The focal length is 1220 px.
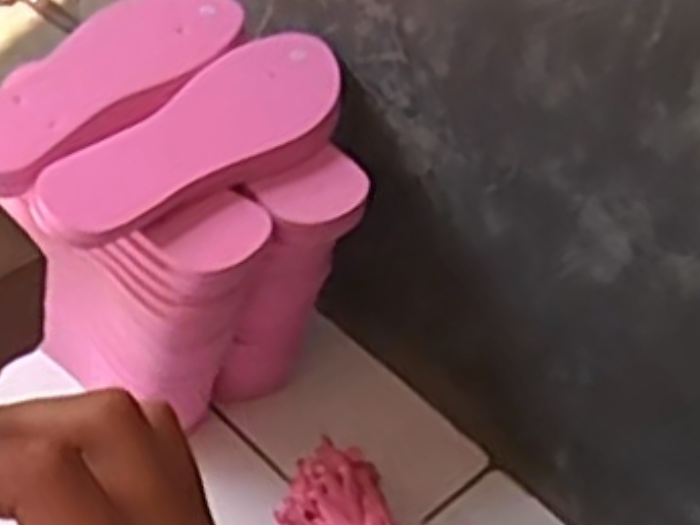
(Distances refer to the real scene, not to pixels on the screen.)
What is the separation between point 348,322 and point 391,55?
23.8 centimetres

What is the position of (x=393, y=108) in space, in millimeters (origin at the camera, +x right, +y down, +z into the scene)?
(27, -107, 886)

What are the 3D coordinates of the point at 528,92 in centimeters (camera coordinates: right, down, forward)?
(10.6, -10.4, 79.5)

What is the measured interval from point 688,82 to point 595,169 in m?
0.090

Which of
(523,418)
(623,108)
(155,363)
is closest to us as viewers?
(623,108)

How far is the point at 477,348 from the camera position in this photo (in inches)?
36.58

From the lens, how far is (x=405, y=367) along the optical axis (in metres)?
0.990

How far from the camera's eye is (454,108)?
2.786 feet

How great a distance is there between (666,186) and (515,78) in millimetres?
115

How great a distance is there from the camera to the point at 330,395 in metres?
0.989

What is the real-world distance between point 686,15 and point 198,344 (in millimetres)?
357

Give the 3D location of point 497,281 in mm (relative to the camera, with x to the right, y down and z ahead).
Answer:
(99, 15, 887)

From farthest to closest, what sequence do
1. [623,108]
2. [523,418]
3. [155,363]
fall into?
[523,418], [155,363], [623,108]

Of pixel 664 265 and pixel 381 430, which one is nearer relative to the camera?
pixel 664 265

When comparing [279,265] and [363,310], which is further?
[363,310]

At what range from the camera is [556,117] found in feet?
2.586

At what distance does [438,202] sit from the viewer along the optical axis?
35.20 inches

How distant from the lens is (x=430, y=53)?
0.841 meters

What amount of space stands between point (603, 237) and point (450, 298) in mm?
154

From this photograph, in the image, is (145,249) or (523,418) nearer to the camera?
(145,249)

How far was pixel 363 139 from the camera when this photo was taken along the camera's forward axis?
3.011 feet

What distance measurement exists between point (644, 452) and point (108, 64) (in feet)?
1.487

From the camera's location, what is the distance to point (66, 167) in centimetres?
79.0
